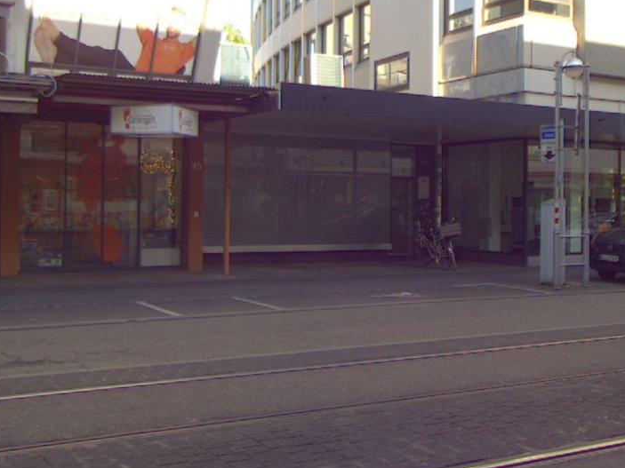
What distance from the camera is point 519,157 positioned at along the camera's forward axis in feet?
72.4

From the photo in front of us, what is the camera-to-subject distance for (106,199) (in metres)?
22.5

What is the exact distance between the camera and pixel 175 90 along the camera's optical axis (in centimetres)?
1717

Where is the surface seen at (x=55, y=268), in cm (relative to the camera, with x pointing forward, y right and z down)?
(1785, -522, 66)

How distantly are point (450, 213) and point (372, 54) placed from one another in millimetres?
5955

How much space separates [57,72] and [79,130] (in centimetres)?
762

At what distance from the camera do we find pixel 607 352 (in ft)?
27.0

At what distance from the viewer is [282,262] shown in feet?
66.6

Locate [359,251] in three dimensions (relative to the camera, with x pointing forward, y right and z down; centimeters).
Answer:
(2281, 124, 43)

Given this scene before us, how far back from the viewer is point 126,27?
58.7 ft

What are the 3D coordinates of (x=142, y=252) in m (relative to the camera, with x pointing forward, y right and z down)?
(19.35, -3.74, 0.39)

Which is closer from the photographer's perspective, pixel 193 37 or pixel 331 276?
pixel 331 276

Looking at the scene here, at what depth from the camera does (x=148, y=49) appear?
18.3 meters

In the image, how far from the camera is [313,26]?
1299 inches

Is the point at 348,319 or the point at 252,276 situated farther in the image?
the point at 252,276

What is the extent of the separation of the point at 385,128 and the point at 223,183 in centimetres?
580

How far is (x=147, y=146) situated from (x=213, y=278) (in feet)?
13.7

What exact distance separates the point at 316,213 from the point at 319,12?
41.6 feet

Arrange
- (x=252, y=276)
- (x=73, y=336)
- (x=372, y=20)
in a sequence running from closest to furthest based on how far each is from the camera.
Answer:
(x=73, y=336) → (x=252, y=276) → (x=372, y=20)

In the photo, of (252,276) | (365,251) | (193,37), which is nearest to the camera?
(252,276)

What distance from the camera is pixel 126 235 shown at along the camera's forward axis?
19.6m

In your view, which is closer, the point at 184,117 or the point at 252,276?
the point at 184,117

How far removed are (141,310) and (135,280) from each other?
4.17 m
